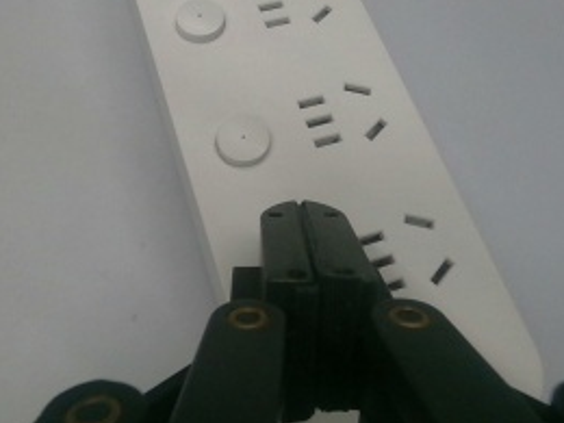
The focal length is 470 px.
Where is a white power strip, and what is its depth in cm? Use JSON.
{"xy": [296, 124], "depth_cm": 12.8}
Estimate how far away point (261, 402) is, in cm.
5.5
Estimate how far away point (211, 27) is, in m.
0.136
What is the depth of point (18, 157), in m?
0.155
